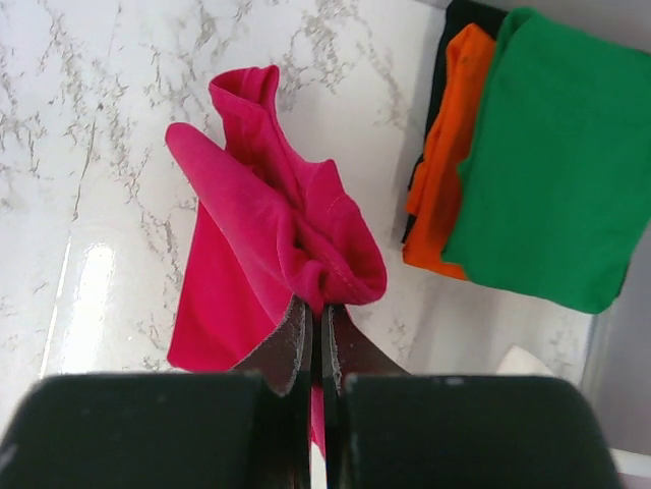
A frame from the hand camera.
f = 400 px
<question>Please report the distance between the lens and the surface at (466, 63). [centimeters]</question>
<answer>I'd say 31.3 centimeters.</answer>
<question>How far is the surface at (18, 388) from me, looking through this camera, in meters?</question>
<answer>Maybe 0.323 meters.</answer>
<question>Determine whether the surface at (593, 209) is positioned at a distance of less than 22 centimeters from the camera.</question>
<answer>no</answer>
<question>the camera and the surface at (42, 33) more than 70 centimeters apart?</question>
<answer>no</answer>
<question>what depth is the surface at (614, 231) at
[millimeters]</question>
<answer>342 millimeters or so.</answer>
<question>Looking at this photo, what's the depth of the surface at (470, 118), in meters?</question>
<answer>Close to 0.318 meters.</answer>
